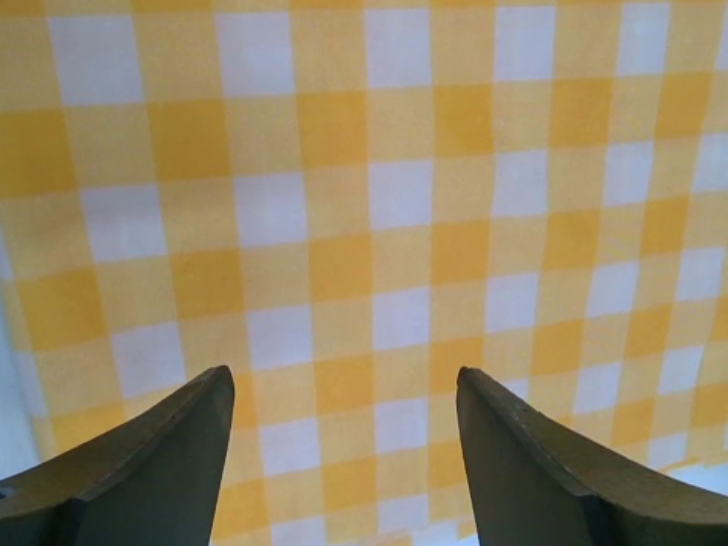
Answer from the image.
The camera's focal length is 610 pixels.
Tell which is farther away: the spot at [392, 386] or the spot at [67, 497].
the spot at [392, 386]
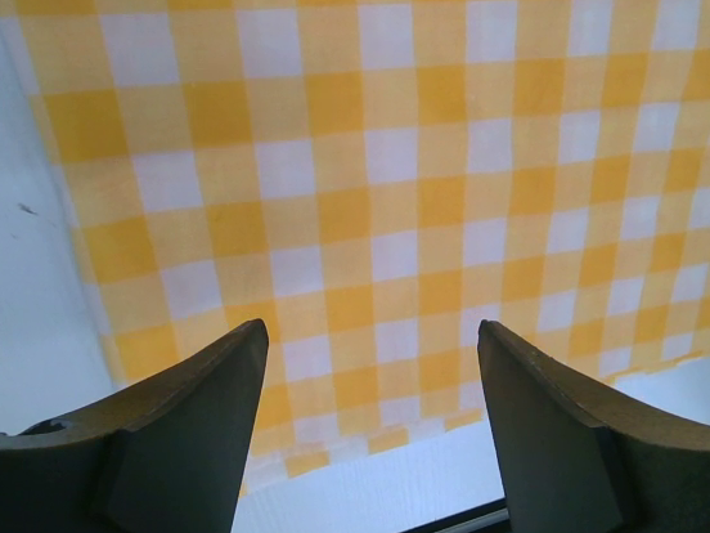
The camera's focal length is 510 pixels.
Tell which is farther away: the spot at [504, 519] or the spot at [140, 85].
the spot at [504, 519]
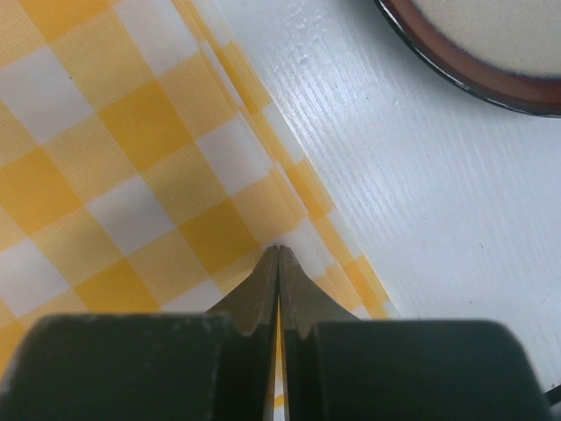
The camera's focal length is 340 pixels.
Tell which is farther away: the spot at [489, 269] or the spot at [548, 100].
the spot at [489, 269]
